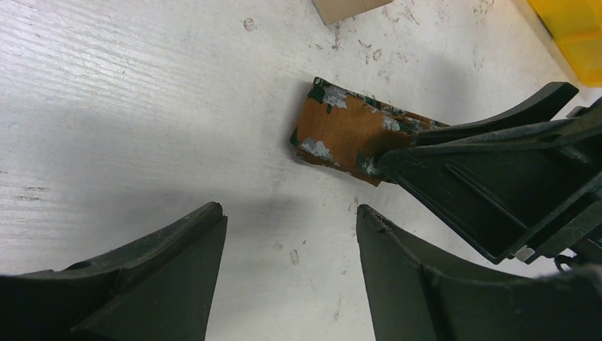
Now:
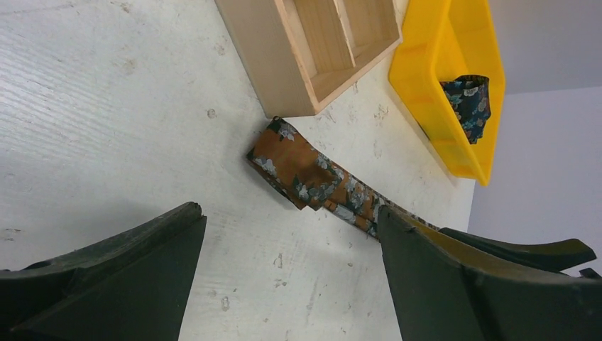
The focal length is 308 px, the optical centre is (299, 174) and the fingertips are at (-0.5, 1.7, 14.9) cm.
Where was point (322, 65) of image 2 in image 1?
out of view
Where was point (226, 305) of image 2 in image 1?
[296, 258]
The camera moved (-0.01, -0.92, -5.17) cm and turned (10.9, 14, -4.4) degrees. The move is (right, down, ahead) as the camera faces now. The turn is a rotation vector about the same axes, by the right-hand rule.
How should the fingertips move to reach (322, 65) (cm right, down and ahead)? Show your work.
Same point in image 1: out of view, so can't triangulate
Depth by eye ≈ 28.4 cm
Right of the camera = (x − centre x) × depth / focal length = (322 − 299) × 28.4 / 308 = 2.1 cm
Down from the camera = (y − centre y) × depth / focal length = (65 − 174) × 28.4 / 308 = -10.1 cm
From the fingertips = (right, down, depth) − fingertips = (2.1, -10.1, 28.4) − (-0.5, 1.7, 14.9) = (2.6, -11.8, 13.5) cm
Between the fingers? no
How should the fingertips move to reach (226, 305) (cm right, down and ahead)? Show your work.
Same point in image 1: (296, 258)
Lens distortion: small
With the camera's turn undone = (296, 258) rotated by (-10.9, -14, 4.4) degrees = (206, 326)
Disparity in y = 326 − 305 = 21 px
Pixels from centre = 326 − 174 = 152 px
Depth = (focal length × move down − pixels from centre × move ahead) / disparity = (308 × (-0.92) − 152 × (-5.17)) / 21 = (-283.36 − (-785.84)) / 21 = 502.48 / 21 = 23.9 cm
Right of the camera = (x − centre x) × depth / focal length = (226 − 299) × 23.9 / 308 = -5.7 cm
Down from the camera = (y − centre y) × depth / focal length = (305 − 174) × 23.9 / 308 = 10.2 cm
From the fingertips = (right, down, depth) − fingertips = (-5.7, 10.2, 23.9) − (-0.5, 1.7, 14.9) = (-5.2, 8.5, 9.0) cm
Between the fingers? no
